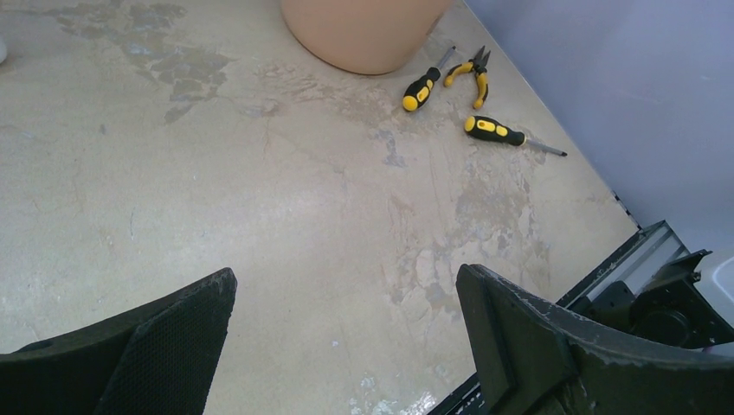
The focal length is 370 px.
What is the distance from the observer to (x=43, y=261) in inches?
11.08

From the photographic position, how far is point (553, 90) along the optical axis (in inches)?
26.83

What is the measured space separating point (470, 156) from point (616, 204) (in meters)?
0.28

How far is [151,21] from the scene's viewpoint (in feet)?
1.37

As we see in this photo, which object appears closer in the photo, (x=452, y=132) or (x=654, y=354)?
(x=654, y=354)

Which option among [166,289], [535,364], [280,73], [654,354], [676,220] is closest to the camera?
[654,354]

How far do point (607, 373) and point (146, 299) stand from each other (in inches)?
12.77

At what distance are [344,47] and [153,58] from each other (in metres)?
0.21

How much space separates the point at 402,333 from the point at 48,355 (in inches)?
12.85

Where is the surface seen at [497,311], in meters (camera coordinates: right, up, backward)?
(0.037, -0.030, -0.108)

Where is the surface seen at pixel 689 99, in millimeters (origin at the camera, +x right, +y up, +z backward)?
(458, 158, -533)

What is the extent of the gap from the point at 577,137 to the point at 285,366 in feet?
2.08

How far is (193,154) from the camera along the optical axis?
1.201ft

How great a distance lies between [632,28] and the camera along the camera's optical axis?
22.00 inches

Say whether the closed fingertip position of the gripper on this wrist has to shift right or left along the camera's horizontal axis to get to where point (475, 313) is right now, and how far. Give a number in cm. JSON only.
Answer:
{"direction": "right", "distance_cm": 4.3}

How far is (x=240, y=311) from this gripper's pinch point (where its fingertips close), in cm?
21.0

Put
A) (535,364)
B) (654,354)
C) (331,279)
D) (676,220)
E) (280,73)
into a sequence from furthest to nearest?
1. (676,220)
2. (280,73)
3. (331,279)
4. (535,364)
5. (654,354)

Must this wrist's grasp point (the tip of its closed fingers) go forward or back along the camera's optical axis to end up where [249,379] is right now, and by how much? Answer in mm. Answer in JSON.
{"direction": "forward", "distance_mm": 151}

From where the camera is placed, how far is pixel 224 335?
133mm

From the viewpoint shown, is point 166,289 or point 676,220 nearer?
point 166,289

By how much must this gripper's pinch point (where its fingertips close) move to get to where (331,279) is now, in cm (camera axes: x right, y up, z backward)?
(-3.2, -4.4, -21.4)

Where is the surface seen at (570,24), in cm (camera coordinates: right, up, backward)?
(33.5, 31.1, -62.2)

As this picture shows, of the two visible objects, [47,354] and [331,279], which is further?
[331,279]

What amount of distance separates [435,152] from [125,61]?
365mm

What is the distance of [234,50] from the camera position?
0.44m

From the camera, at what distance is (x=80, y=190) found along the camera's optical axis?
313mm

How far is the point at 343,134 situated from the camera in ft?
1.47
